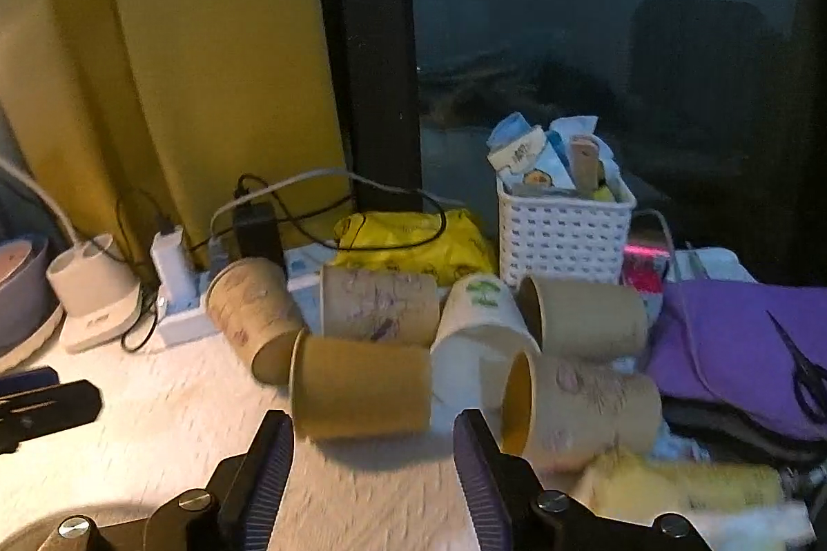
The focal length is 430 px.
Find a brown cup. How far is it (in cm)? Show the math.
Location: (249, 303)
Endpoints: (230, 345), (292, 298)
Apparent span = sqrt((292 - 230)**2 + (345 - 298)**2) = 78 px
Physical span ~ 5.7 cm
Depth = focal length * physical span / apparent span = 430 * 5.7 / 78 = 31.4 cm
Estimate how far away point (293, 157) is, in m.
0.35
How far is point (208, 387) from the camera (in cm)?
31.6
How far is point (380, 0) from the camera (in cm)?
30.1
